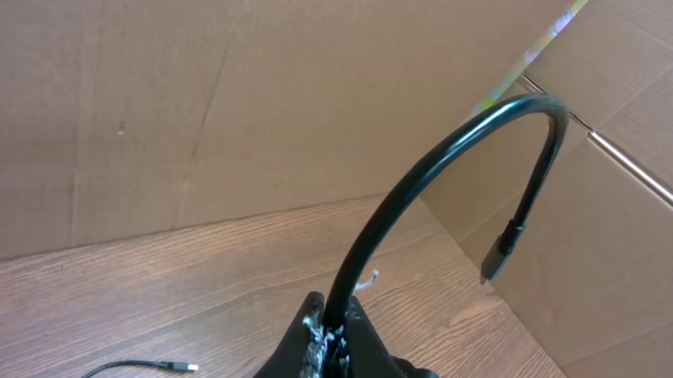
Of the point at (501, 63) and the point at (386, 55), the one farther from the camera is the point at (501, 63).
Between the point at (498, 362) and the point at (144, 292), the one lying at greater depth is the point at (498, 362).
In this image, the depth of the point at (281, 135) is roughly 573 mm.
From the viewpoint of this photo, the point at (168, 116) is 431 mm away.
The camera sees the point at (369, 300) at a depth of 708 mm.
distance from the point at (369, 300) to the point at (501, 63) is roughly 614 mm
